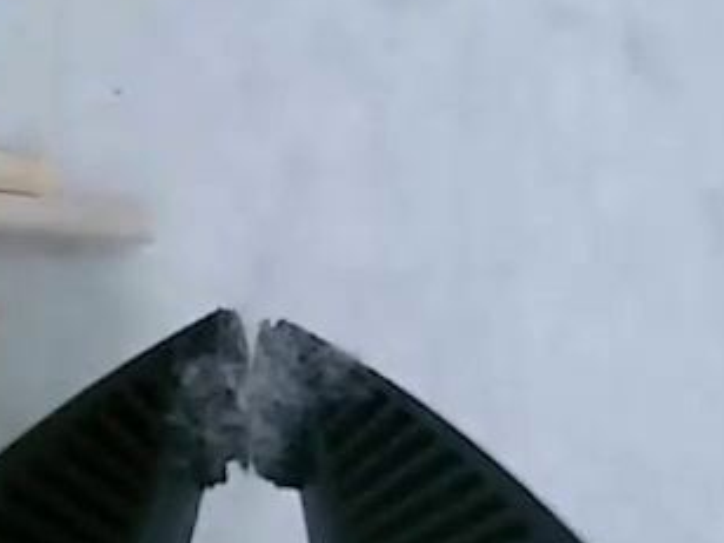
farthest of the spot at pixel (661, 142) and the spot at pixel (302, 452) ... The spot at pixel (661, 142).
the spot at pixel (8, 302) depth value ... 14.5 centimeters.
depth of the spot at pixel (664, 123) ... 17.8 centimeters.
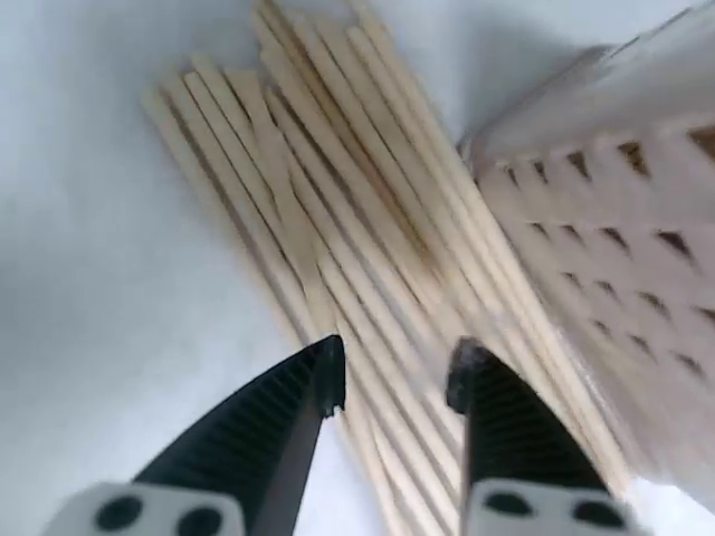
farthest of the basket wall seen at (609, 262) and the spot at pixel (527, 461) ... The basket wall seen at (609, 262).
the spot at pixel (153, 370) depth value ... 15.4 centimeters.
depth of the spot at pixel (600, 324) ... 13.7 centimeters.
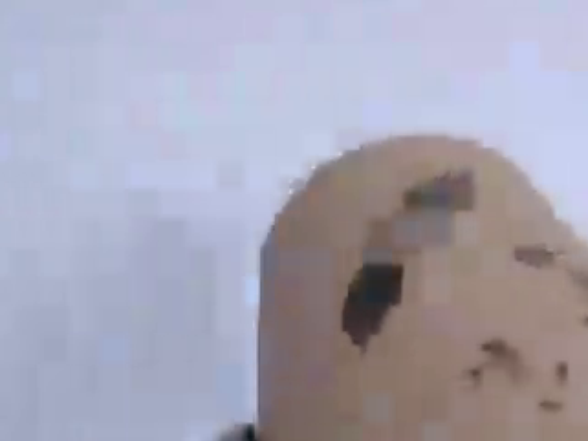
farthest of the spot at pixel (574, 143) and the spot at pixel (17, 224) ... The spot at pixel (17, 224).
the spot at pixel (581, 152) depth value ... 29.9 centimeters.
depth of the spot at pixel (559, 28) ... 32.1 centimeters.
